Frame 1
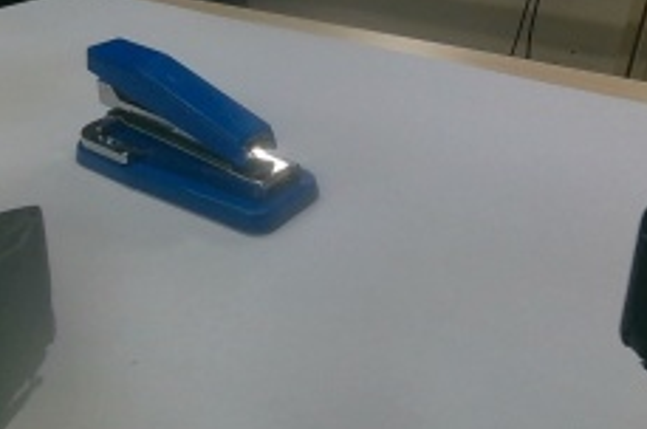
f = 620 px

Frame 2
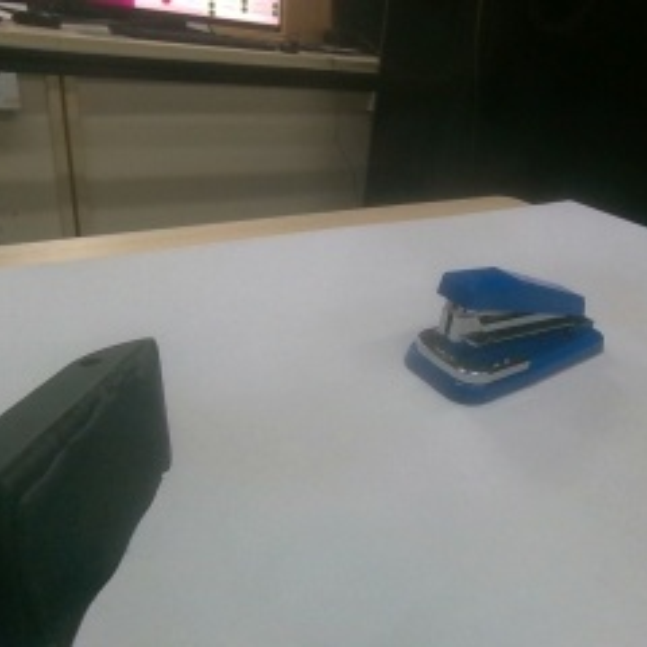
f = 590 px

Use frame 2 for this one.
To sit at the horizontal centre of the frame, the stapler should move left.
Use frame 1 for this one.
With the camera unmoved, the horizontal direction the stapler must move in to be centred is right.
